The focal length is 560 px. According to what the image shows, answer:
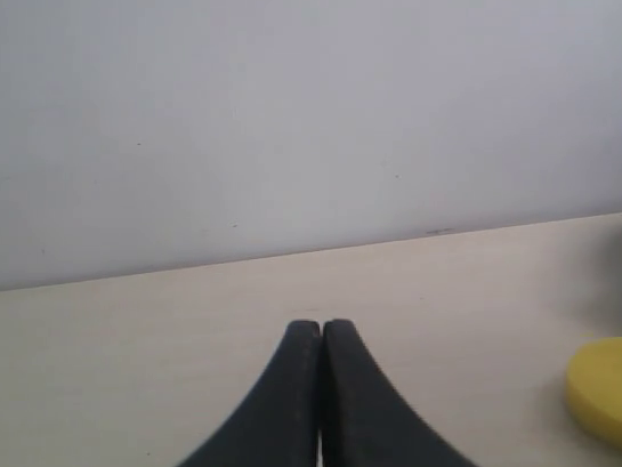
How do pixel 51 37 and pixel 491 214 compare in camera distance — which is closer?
pixel 51 37

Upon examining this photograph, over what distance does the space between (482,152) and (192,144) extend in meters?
0.348

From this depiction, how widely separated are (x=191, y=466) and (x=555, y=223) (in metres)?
0.700

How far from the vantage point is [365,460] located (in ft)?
0.230

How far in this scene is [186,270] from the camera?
0.711 m

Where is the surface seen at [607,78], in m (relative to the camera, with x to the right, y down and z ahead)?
(0.341, -0.179, 0.640)

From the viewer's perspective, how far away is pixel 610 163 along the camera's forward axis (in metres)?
0.687

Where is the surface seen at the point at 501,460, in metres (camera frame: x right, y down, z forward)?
(0.126, 0.150, 0.382)

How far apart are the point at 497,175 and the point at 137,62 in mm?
443

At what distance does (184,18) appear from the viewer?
1.974 ft

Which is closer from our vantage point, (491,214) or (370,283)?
(370,283)

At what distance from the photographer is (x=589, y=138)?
0.672 meters

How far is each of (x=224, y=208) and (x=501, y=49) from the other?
0.374 m

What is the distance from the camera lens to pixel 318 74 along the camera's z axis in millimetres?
630

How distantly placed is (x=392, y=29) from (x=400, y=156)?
0.149 m

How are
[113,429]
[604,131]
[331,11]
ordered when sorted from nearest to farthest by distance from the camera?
[113,429] → [331,11] → [604,131]

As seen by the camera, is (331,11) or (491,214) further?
(491,214)

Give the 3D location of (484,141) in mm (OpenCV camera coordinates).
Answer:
(208, -111, 669)

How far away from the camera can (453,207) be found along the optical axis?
0.707 meters

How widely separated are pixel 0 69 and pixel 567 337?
25.21 inches

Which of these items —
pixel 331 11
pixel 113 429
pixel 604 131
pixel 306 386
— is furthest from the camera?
pixel 604 131

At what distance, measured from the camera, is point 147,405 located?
48.2cm

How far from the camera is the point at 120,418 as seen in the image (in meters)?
0.473
